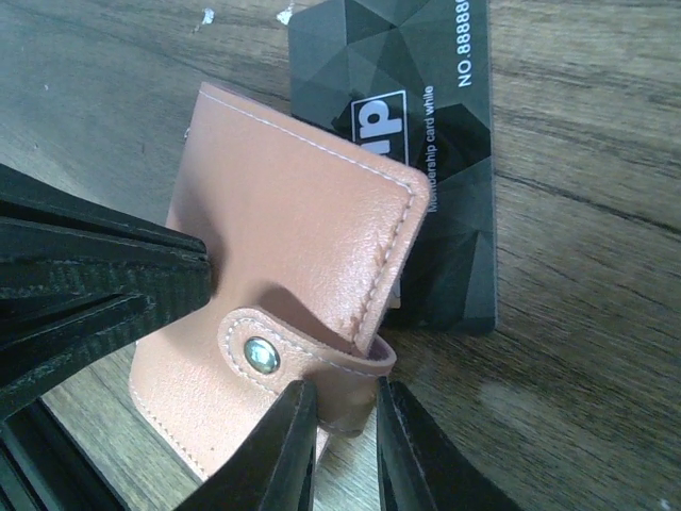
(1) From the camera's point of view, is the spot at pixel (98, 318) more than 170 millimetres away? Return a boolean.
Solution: False
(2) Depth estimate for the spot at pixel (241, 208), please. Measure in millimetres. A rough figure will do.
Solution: 105 millimetres
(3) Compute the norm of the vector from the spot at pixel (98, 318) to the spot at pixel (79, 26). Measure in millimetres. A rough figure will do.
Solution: 143 millimetres
